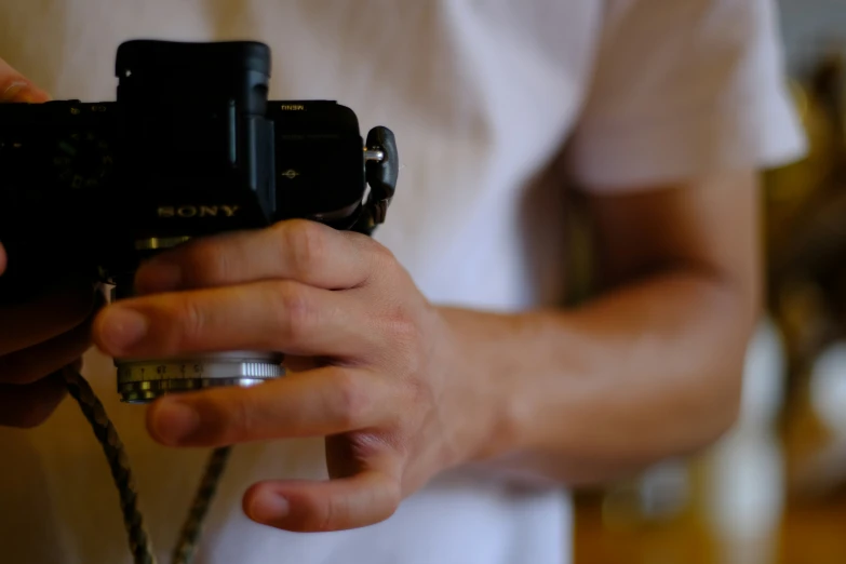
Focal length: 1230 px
- Can you tell me which is farther away, the spot at pixel <160, 279> or the spot at pixel <462, 214>? Format: JSON
- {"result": "spot at pixel <462, 214>"}
- Of the two, the camera lens and the spot at pixel <529, 387>, which one is farther back? Format: JSON
- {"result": "spot at pixel <529, 387>"}
- Estimate how far from the lens the spot at pixel <412, 308> is. [inches] Format: JSON
- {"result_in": 17.6}
